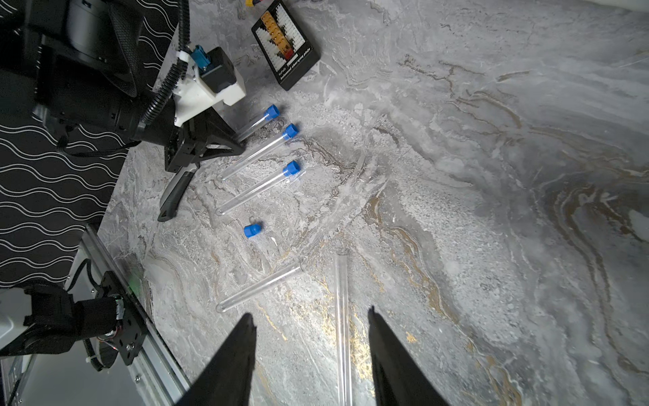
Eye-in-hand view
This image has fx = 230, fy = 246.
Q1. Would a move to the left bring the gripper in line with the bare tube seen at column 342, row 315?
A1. no

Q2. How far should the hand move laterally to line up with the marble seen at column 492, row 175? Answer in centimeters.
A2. Just about 16.2 centimeters right.

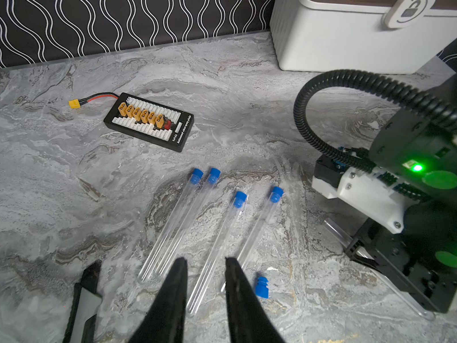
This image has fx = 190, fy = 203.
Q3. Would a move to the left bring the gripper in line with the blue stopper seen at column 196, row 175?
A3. yes

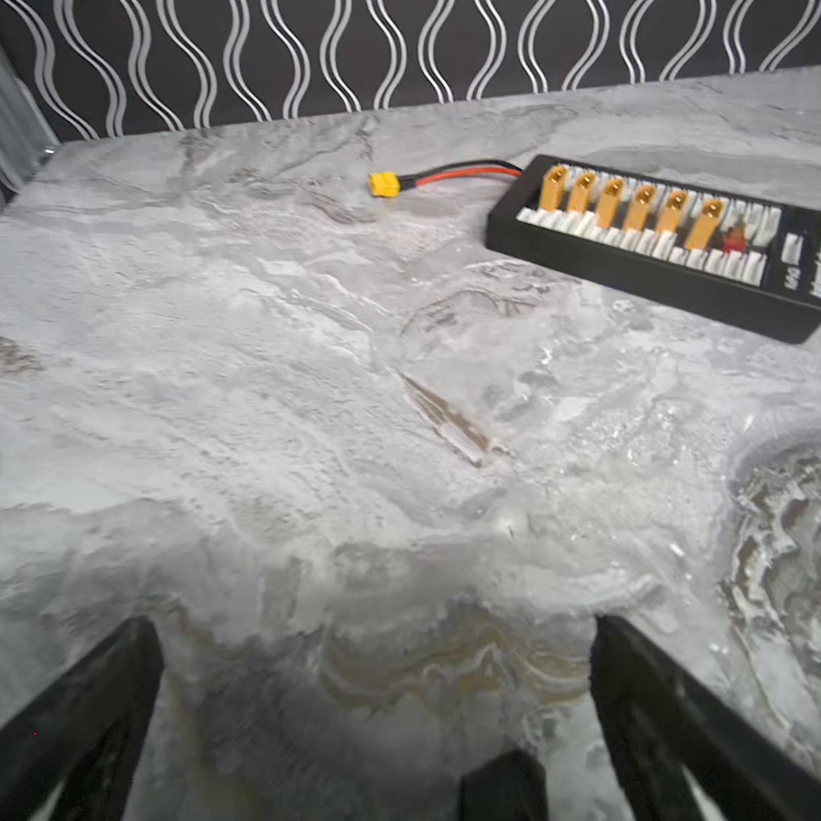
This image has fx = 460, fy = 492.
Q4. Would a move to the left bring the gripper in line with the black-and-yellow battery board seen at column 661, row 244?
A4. no

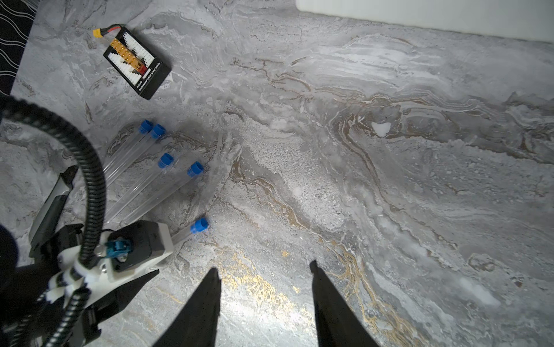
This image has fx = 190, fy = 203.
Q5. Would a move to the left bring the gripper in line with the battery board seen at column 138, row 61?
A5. yes

